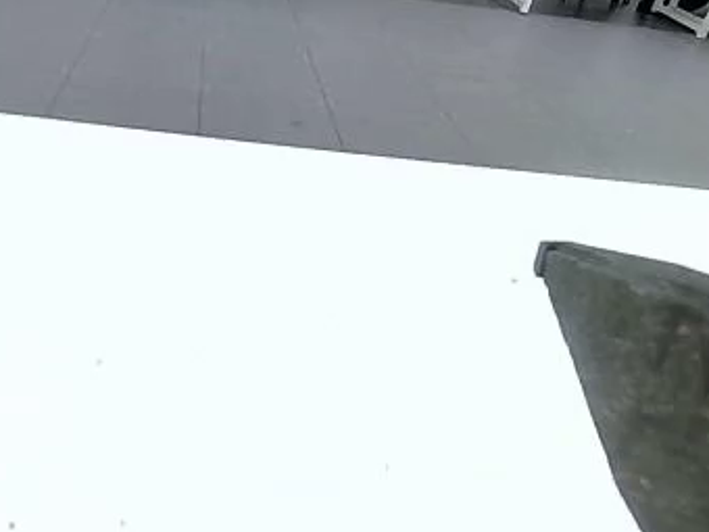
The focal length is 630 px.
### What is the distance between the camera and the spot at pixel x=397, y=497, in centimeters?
22.6 centimeters

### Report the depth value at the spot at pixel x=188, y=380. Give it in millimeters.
240 millimeters

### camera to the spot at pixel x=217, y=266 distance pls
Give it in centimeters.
30.1 centimeters

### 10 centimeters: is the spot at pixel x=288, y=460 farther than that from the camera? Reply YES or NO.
YES

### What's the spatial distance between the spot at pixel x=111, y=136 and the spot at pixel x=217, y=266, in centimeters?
14.5 centimeters

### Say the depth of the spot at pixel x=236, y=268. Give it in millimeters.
303 millimeters

